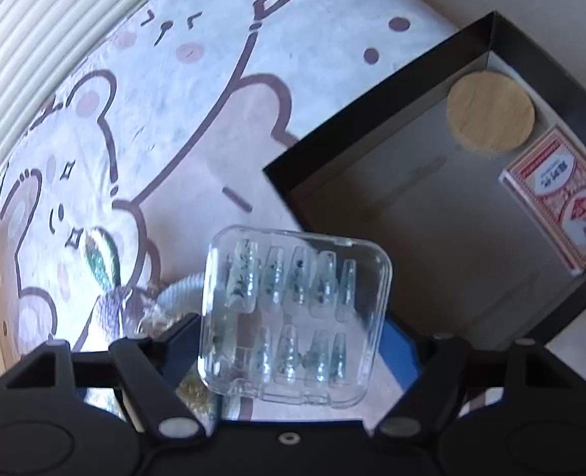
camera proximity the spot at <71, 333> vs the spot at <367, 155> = spot at <367, 155>
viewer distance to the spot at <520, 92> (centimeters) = 22
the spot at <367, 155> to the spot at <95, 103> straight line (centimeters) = 37
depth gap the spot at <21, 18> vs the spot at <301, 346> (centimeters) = 22
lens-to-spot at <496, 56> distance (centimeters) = 23
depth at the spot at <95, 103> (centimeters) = 42
